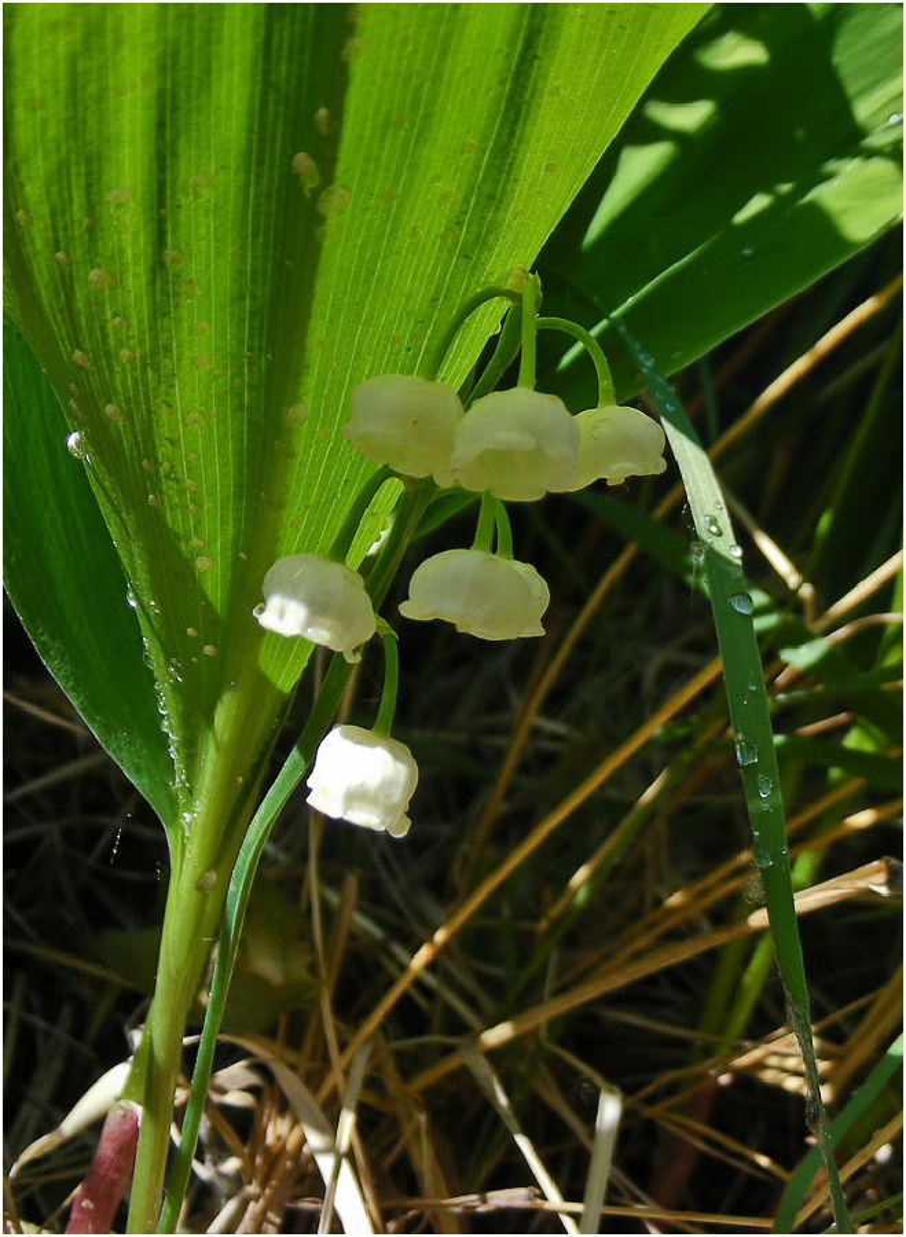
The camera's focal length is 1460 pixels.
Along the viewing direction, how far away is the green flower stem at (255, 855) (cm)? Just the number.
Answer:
10.5
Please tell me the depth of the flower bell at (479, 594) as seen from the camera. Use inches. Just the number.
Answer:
3.6
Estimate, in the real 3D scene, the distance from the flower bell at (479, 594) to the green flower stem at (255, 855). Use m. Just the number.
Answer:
0.028
